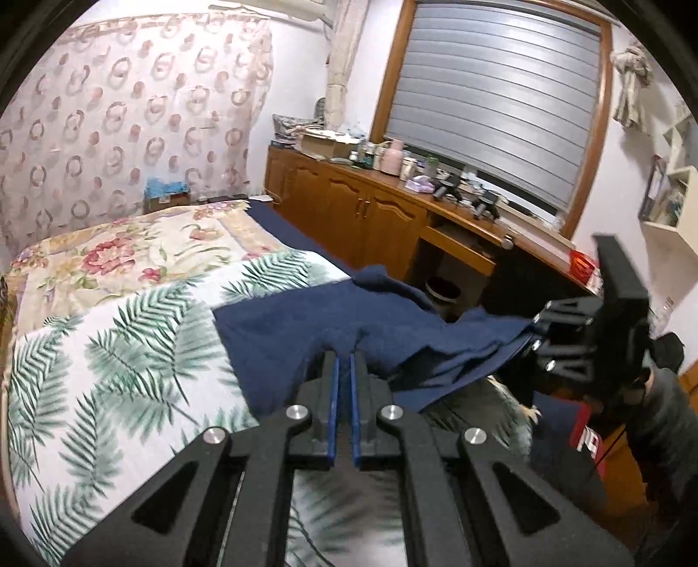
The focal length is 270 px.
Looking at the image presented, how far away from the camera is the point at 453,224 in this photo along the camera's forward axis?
1.303m

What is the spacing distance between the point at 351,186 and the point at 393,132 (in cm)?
65.0

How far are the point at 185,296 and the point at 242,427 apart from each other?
0.664 ft

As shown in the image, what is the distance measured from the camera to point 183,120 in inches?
53.33

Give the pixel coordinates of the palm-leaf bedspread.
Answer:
[109, 371]

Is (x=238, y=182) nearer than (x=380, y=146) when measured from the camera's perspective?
No

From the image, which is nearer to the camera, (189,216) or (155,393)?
(155,393)

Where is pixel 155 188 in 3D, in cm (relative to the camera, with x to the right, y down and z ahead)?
(-134.8, -71.7, 144.1)

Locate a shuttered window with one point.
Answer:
(493, 100)

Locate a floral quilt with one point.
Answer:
(109, 253)

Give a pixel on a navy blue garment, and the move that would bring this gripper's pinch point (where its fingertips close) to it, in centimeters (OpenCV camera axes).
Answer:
[306,323], offset (-4.5, 0.4, 17.2)

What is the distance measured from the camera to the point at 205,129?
1.504m

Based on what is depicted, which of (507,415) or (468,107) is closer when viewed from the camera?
(507,415)

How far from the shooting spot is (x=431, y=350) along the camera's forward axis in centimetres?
16.6

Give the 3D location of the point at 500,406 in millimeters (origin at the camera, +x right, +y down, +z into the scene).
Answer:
(189, 143, 264)

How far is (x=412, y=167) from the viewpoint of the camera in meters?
1.472

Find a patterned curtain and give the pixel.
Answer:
(131, 131)

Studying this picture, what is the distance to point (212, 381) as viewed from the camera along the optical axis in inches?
9.19

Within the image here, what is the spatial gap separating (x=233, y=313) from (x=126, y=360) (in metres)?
0.148

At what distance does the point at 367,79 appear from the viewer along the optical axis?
1.587m

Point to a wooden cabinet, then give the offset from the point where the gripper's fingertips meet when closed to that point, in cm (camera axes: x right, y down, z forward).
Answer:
(371, 214), offset (14.7, -45.9, 133.6)

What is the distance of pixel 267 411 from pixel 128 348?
0.598 feet

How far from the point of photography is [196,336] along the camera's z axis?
0.895ft
